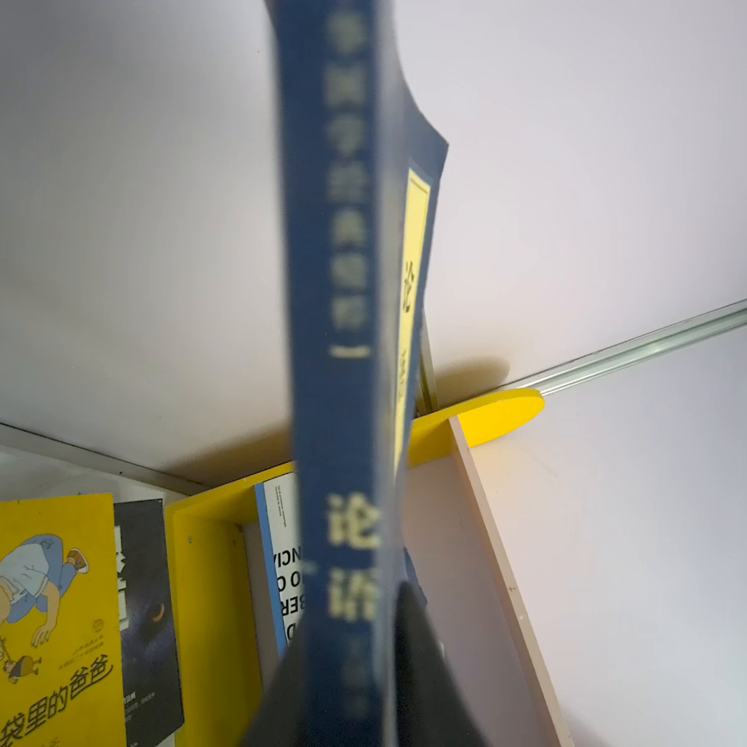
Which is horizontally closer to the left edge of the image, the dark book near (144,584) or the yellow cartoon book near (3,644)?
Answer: The yellow cartoon book.
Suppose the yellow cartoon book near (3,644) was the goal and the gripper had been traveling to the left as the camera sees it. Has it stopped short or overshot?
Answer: Stopped short.
